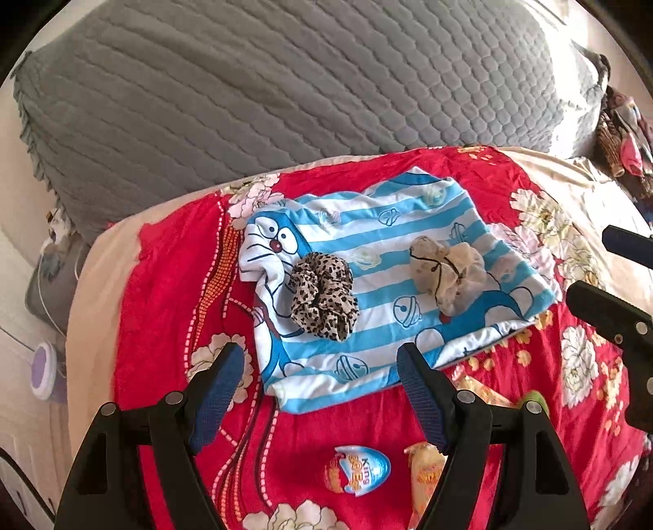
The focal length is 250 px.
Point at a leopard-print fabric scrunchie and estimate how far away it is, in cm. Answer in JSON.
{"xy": [323, 300], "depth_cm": 26.7}
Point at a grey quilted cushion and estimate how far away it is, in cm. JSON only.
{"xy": [265, 90], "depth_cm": 36.3}
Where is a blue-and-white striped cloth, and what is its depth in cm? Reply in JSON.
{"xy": [367, 261], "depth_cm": 32.1}
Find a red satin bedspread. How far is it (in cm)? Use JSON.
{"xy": [163, 285], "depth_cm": 31.3}
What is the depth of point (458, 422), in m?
0.063
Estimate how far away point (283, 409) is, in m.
0.197
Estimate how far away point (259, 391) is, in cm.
24.3
